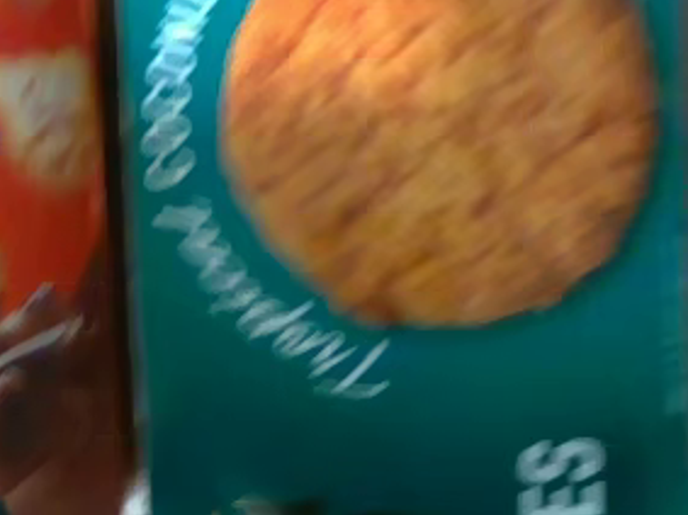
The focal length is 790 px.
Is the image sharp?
No, it's blurry
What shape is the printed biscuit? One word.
Round
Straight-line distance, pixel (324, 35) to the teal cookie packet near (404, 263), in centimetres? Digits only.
3.3
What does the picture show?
A blurry close-up of a teal package printed with a golden-brown cookie and white lettering, next to something red-orange on the left.
